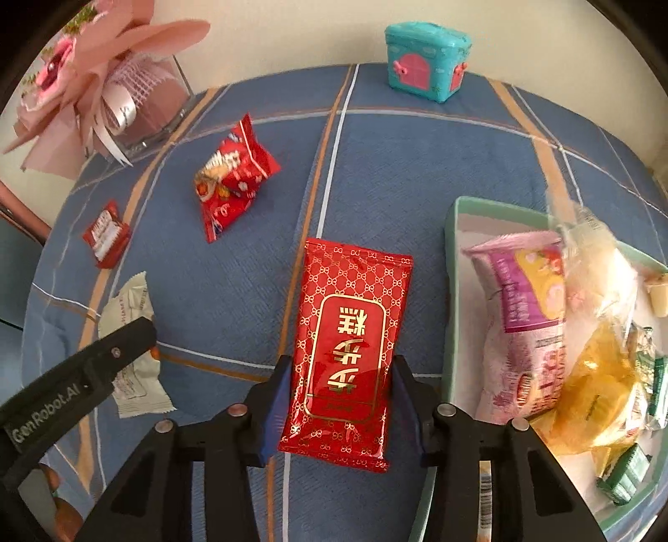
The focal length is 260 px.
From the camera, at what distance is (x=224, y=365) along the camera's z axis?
0.143m

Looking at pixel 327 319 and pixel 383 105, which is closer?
pixel 327 319

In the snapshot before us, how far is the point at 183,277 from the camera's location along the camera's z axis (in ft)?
0.547

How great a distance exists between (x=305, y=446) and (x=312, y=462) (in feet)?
0.081

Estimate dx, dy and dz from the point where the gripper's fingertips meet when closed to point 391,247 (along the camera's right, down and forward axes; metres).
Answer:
(0.031, -0.065, 0.024)

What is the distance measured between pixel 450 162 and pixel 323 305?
0.151 m

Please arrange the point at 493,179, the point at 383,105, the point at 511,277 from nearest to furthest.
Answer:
the point at 511,277
the point at 493,179
the point at 383,105

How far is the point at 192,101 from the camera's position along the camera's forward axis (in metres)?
0.282

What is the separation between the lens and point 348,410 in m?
0.110

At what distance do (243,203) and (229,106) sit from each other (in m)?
0.203

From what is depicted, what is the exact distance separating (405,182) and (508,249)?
0.095 metres

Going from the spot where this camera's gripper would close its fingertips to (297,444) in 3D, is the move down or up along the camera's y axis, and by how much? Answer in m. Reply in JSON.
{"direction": "down", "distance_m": 0.035}

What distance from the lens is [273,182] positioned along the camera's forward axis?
0.182 metres

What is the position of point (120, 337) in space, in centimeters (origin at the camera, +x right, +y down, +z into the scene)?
(-11.0, 2.2, 9.4)

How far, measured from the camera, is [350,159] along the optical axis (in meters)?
0.178

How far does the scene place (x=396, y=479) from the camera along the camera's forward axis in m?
0.111

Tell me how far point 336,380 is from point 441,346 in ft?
0.202

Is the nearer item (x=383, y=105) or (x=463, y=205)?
(x=463, y=205)

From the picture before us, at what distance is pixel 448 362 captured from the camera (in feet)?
0.364

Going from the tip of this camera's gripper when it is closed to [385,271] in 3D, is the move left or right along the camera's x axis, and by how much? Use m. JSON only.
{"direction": "right", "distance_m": 0.023}

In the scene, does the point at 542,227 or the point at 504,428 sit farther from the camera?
the point at 542,227

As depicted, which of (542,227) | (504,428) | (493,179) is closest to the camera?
(504,428)

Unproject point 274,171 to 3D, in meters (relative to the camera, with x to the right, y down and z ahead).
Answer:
(-0.039, -0.075, 0.141)

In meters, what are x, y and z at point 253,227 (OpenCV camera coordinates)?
(-0.060, -0.047, 0.171)

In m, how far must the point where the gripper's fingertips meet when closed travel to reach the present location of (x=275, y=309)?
0.052

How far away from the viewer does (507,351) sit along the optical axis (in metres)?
0.095

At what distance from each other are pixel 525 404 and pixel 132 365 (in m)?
0.202
